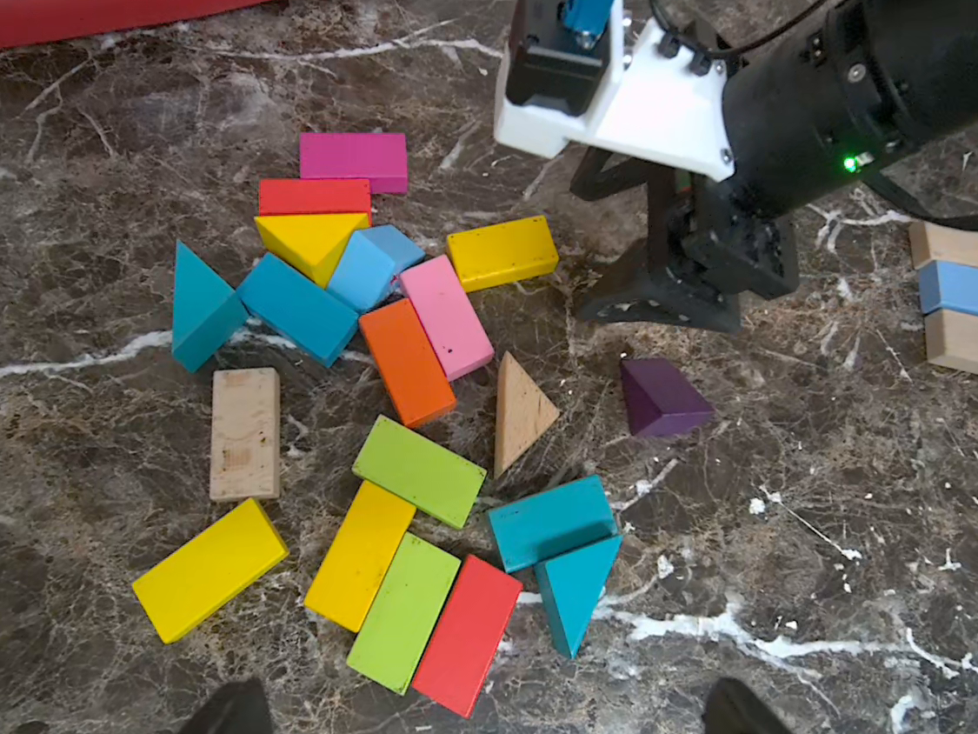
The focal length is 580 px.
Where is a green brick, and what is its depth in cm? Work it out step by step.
Position in the image: (402, 614)
Opposite edges: (374, 600), (435, 626)
Size in pixels = sqrt((435 - 374)^2 + (626 - 600)^2) = 66 px
Physical size: about 3.0 cm
Distance from the camera = focal length * physical size / size in pixels = 580 * 3.0 / 66 = 26.4 cm
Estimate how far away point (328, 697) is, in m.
0.268
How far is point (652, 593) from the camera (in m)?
0.298
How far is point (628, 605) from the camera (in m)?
0.295
